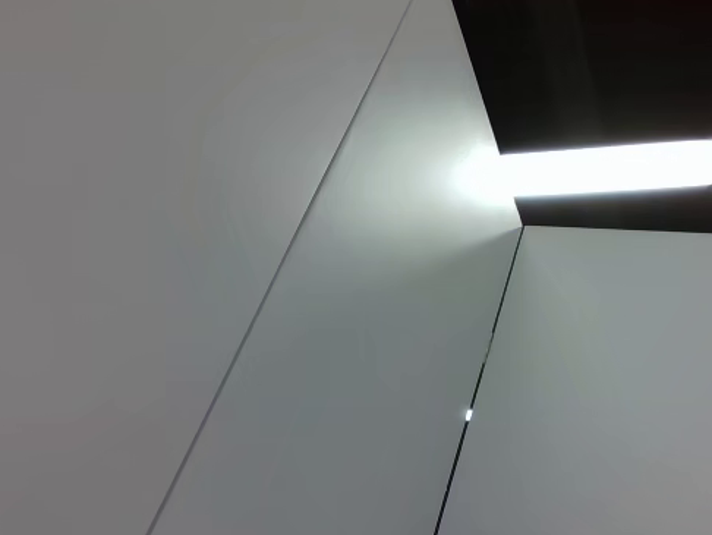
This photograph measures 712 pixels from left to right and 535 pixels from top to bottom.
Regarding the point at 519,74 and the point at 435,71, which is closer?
the point at 435,71

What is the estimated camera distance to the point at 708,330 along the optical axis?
94.3cm

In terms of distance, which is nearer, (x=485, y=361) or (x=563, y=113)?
(x=485, y=361)

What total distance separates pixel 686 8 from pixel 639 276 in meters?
1.596

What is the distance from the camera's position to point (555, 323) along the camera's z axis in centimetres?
103.3

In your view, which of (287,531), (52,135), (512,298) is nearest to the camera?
(52,135)

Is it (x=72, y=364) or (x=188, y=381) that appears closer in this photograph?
(x=72, y=364)

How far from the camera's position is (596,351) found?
3.221 feet

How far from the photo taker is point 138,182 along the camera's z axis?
51.2 cm

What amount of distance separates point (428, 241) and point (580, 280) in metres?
0.263

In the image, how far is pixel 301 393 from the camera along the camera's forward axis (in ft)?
2.194

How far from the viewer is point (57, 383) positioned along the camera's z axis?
45.7 cm

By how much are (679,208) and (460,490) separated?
7.290 ft

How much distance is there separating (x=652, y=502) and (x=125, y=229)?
575 millimetres

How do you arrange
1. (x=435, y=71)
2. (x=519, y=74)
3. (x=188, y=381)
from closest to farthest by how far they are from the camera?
(x=188, y=381) → (x=435, y=71) → (x=519, y=74)

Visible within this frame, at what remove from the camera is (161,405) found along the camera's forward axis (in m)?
0.528

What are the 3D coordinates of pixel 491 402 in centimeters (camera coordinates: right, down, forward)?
(15.0, 15.0, 99.0)

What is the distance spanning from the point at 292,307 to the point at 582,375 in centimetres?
43.1

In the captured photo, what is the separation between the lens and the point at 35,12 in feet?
1.479

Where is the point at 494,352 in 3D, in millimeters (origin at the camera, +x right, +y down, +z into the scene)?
(161, 99, 1040)

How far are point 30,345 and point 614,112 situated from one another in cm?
266.6

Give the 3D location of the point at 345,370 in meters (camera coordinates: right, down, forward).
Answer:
(-0.009, 0.085, 0.731)

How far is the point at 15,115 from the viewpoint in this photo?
1.436 ft
